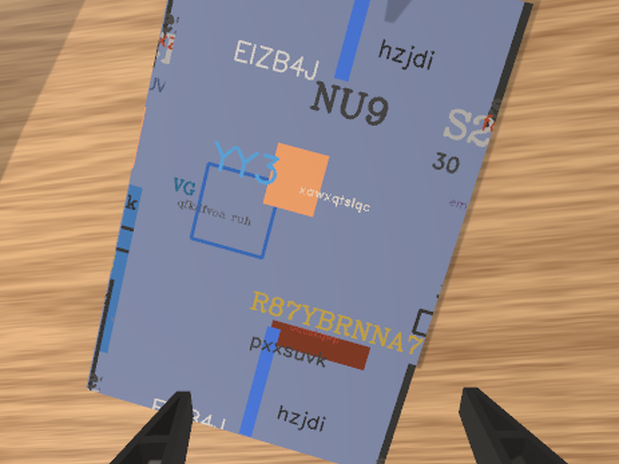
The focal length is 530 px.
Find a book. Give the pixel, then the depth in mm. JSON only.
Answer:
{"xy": [300, 191], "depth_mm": 235}

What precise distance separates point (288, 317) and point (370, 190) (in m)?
0.069

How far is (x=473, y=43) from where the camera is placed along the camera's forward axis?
0.225 metres

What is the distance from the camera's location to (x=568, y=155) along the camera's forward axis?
10.34 inches

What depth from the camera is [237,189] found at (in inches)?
9.32

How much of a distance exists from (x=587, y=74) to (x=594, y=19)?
0.080ft

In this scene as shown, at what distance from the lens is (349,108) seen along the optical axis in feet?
0.756

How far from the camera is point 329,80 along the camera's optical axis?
0.754 ft

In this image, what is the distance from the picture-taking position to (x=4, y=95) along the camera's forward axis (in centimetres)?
27.4

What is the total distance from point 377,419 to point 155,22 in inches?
8.72

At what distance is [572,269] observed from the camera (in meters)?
0.268

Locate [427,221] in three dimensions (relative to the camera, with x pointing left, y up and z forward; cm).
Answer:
(-5.1, 0.4, 23.4)

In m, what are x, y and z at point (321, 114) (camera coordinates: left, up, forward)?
(-0.005, 0.050, 0.231)

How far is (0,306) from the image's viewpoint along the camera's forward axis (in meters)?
0.287
